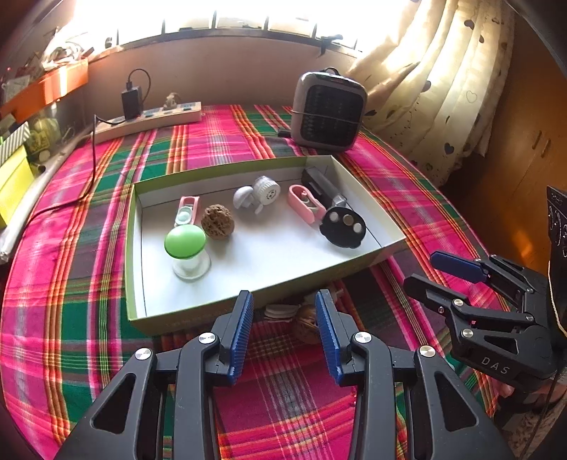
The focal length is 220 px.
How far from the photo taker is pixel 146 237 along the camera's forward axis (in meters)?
0.18

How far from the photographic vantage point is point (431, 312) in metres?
0.18

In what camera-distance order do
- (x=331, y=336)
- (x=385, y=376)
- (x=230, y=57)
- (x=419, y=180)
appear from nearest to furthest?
(x=385, y=376) → (x=331, y=336) → (x=419, y=180) → (x=230, y=57)

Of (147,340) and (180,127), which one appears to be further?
(180,127)

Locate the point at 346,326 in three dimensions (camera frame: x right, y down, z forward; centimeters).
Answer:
(2.7, 3.6, 8.6)

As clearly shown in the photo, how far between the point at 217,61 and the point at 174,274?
56.4 centimetres

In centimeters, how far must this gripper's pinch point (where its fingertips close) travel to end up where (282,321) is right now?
4.0

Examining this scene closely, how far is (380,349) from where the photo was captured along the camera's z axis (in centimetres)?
6.8

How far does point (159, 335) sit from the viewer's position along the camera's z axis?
134 millimetres

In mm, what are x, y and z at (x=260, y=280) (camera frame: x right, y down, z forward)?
(-19, 33, 177)

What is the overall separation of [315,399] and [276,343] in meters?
0.05

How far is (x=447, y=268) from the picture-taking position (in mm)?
155

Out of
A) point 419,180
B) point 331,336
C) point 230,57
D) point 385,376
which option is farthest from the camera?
point 230,57

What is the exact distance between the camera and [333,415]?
4.57 inches

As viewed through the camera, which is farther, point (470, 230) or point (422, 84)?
point (422, 84)

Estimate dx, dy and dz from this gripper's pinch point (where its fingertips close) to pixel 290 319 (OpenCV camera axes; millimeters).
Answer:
(5, 25, 27)

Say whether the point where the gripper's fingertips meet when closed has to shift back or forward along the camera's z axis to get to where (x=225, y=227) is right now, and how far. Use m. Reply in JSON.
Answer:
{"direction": "forward", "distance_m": 0.052}

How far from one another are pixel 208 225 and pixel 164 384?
0.453ft

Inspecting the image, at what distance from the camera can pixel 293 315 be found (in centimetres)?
15.7

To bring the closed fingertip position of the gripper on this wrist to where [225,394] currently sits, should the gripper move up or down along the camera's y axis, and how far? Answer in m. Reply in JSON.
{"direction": "down", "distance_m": 0.069}

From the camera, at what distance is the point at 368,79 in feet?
1.60

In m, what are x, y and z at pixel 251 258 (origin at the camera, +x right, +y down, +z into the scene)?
(-0.028, 0.016, 0.190)

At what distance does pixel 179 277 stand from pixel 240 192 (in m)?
0.10

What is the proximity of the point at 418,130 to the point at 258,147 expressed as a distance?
646mm

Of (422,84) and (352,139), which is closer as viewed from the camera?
(352,139)

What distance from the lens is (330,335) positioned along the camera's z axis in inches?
3.21

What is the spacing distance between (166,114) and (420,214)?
49.5 cm
